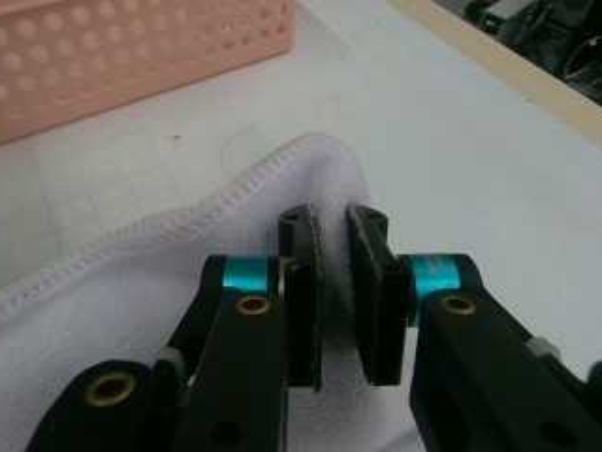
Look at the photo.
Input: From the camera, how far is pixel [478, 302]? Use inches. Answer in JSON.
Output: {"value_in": 2.8}
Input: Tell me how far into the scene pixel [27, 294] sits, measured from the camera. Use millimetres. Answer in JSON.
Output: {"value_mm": 124}
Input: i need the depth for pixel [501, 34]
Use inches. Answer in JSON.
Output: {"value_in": 57.6}
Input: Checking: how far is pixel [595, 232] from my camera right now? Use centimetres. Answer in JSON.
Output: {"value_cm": 23.7}
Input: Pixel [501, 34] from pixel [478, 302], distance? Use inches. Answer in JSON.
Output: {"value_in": 66.6}
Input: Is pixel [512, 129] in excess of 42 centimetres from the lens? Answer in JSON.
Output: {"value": false}
